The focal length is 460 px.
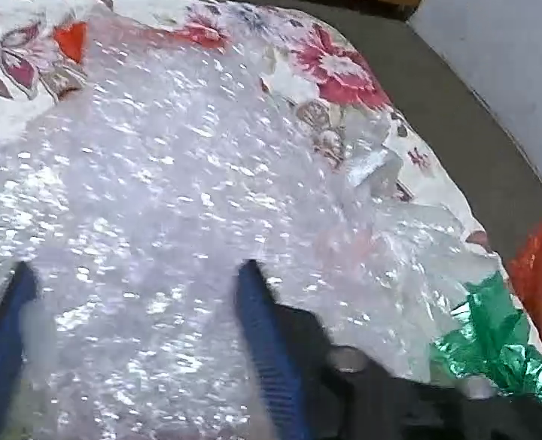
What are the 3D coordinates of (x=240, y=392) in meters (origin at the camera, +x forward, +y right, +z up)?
(0.113, -0.006, -0.044)

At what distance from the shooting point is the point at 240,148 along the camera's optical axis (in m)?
0.160

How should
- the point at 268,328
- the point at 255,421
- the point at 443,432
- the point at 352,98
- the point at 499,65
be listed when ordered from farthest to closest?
1. the point at 499,65
2. the point at 352,98
3. the point at 255,421
4. the point at 268,328
5. the point at 443,432

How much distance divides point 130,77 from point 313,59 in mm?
267

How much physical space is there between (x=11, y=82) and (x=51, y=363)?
9.13 inches

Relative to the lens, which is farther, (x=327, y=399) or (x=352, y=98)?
(x=352, y=98)

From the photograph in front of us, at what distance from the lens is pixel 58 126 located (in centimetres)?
13.5

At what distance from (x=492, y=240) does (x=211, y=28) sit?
1117 millimetres

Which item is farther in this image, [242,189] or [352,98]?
[352,98]

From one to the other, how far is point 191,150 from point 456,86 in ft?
6.254

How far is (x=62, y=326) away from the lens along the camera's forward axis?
0.324 feet

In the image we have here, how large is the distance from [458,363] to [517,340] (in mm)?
32

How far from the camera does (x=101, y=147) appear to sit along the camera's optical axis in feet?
0.436

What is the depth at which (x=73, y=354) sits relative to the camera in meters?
0.098

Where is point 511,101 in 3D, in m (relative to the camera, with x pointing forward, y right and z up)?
(1.651, 1.004, 0.422)

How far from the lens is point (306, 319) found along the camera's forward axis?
9.3 cm

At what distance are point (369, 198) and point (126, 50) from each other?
15.4 centimetres

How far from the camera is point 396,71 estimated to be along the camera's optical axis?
1.653 m

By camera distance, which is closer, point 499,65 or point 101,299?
point 101,299

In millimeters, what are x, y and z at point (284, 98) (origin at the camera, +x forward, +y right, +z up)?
(340, 12, 89)

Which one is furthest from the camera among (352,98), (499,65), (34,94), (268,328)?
(499,65)

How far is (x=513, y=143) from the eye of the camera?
1669 millimetres

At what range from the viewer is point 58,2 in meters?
0.318
